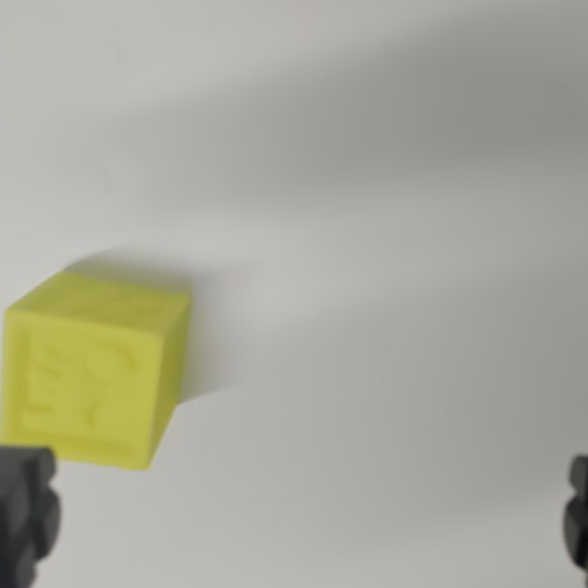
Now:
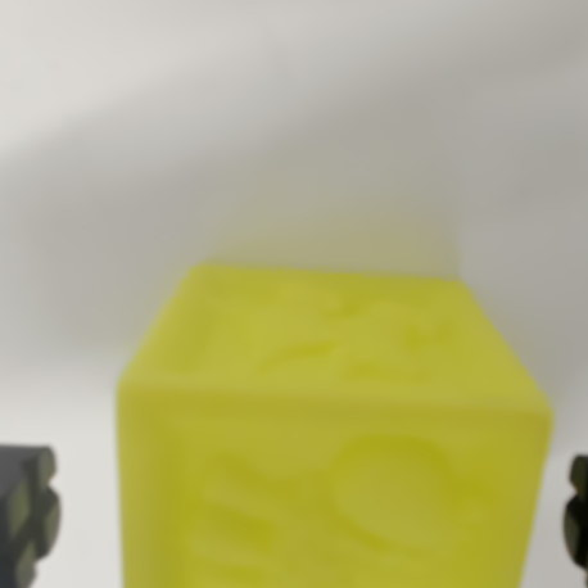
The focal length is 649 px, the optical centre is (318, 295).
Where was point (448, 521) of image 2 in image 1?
[129, 378]
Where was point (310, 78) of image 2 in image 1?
[119, 193]
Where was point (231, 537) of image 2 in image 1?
[45, 377]
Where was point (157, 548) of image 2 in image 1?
[15, 379]
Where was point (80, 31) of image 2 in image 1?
[15, 161]
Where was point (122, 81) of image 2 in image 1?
[33, 184]
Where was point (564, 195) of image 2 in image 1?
[234, 257]
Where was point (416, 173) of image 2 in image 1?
[167, 240]
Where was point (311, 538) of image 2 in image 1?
[76, 380]
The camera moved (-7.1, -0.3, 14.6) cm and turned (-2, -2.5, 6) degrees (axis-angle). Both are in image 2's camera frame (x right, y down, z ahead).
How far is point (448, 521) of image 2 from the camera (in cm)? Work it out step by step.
In image 1: (129, 378)
Lens distortion: small
With the camera's turn undone = (129, 378) rotated by (2, 2.5, -6) degrees = (168, 372)
Disparity in x = 168 - 448 = -280 px
Pixels from centre = 168 - 318 = -150 px
Depth = (focal length × move right - pixels from centre × move ahead) / disparity = (649 × (-7.1) - (-150) × 14.6) / (-280) = (-4607.9 - (-2190)) / (-280) = -2417.9 / (-280) = 8.6 cm
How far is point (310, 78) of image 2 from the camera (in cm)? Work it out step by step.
In image 1: (119, 193)
Lens distortion: small
With the camera's turn undone = (119, 193) rotated by (2, 2.5, -6) degrees = (138, 191)
Disparity in x = 138 - 310 = -172 px
Pixels from centre = 138 - 318 = -180 px
Depth = (focal length × move right - pixels from centre × move ahead) / disparity = (649 × (-7.1) - (-180) × 14.6) / (-172) = (-4607.9 - (-2628)) / (-172) = -1979.9 / (-172) = 11.5 cm
